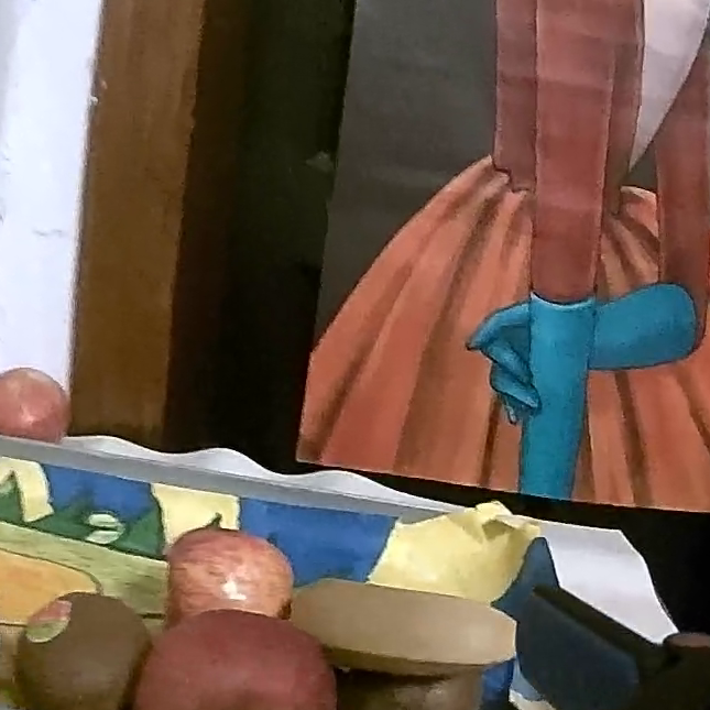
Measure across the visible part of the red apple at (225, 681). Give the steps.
Actual size ≈ 6.7 cm
Edges: (144, 664), (335, 705)
Size in the image = √((335 - 144)² + (705 - 664)²) = 195 px
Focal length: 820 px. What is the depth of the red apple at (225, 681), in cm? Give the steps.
Depth = focal length · actual size / size in the image = 820 · 6.7 / 195 = 28.2 cm
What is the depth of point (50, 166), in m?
0.592
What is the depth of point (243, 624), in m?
0.273
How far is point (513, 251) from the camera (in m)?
0.782
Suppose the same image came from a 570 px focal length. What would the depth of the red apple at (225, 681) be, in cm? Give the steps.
Depth = focal length · actual size / size in the image = 570 · 6.7 / 195 = 19.6 cm
